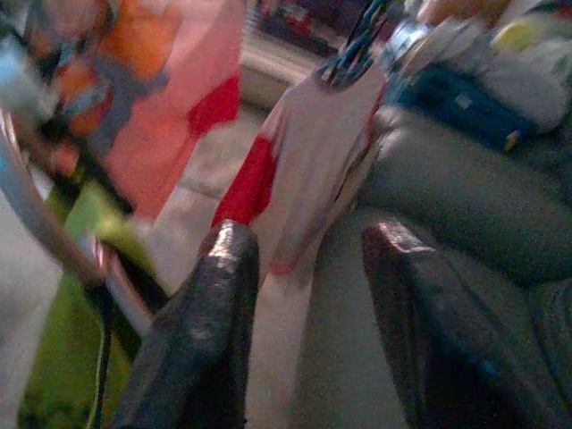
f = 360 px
Q: Say which is more distant from the camera: the spot at (556, 194) or the spot at (185, 60).
A: The spot at (556, 194) is farther.
Q: In this image, is the spot at (473, 211) over 100 centimeters away from the camera?
A: no
Q: I need to know: is the spot at (539, 76) over 40 centimeters from the camera?
A: yes
Q: Say whether the spot at (483, 31) is located less than 200 centimeters from the camera that shot this.
A: yes
Q: What's the depth of the spot at (540, 103) in this frame?
A: Looks like 97.3 centimeters.
Q: Can you tell how far the spot at (555, 15) is from the camera?
A: It's about 97.3 centimeters away.
